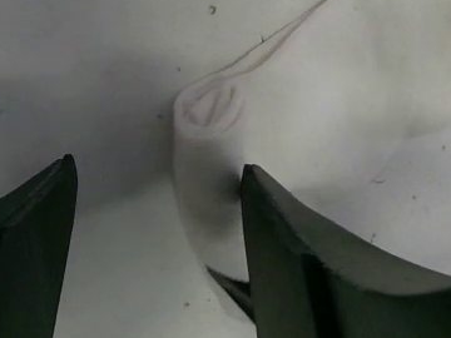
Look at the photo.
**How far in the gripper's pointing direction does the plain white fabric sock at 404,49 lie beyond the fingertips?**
7.0 cm.

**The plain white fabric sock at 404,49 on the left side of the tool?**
No.

